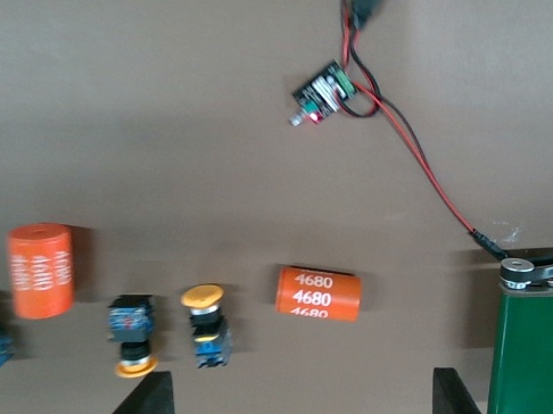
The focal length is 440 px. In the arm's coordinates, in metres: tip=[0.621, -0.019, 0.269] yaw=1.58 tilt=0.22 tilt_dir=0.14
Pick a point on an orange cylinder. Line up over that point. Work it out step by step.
Orange cylinder: pixel (40, 247)
Where the gripper would land: (313, 190)
Gap right in the picture ≈ -0.250 m
Gap up in the picture ≈ -0.036 m
Picture right, in the arm's axes = (cos(yaw), sin(yaw)) = (cos(1.58), sin(1.58)) = (-0.009, 1.000)
Picture up, in the arm's axes = (-sin(yaw), cos(yaw)) = (-1.000, -0.009)
Move = gap right × picture right + gap up × picture up = -0.250 × (-0.009, 1.000) + (-0.036) × (-1.000, -0.009) = (0.038, -0.250) m
Goal = tip + move = (0.621, -0.019) + (0.038, -0.250) = (0.659, -0.269) m
Length of the move = √(0.038² + (-0.250)²) = 0.253 m
Lined up to begin with (within 0.02 m)? 0.253 ≥ 0.02, so no
